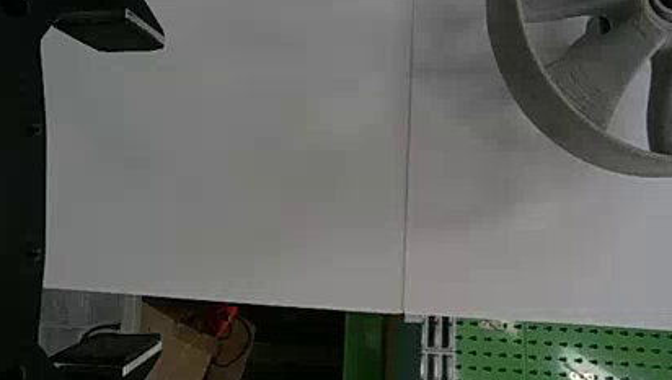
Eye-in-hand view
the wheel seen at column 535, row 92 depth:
27.2 centimetres
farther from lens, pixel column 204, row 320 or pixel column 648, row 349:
pixel column 648, row 349
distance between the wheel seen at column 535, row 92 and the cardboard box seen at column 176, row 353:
75.3 centimetres
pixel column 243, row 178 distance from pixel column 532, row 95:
29.9 centimetres
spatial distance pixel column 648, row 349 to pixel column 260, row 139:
144.1 centimetres
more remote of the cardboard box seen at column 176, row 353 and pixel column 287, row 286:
the cardboard box seen at column 176, row 353
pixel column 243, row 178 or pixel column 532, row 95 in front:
pixel column 532, row 95
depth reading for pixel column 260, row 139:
41.1 centimetres
